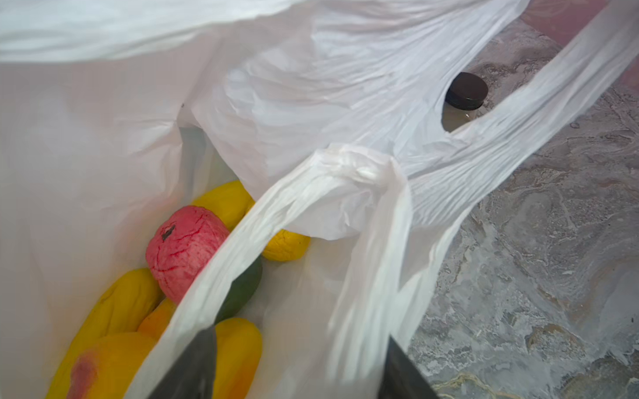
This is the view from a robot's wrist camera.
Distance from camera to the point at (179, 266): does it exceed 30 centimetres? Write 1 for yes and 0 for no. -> 0
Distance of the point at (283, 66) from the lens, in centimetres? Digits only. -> 10.4
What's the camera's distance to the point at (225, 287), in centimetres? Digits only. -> 9.4
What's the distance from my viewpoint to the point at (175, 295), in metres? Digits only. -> 0.221
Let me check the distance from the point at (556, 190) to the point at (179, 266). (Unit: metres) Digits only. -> 0.445
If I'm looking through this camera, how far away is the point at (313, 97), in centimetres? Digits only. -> 11.5
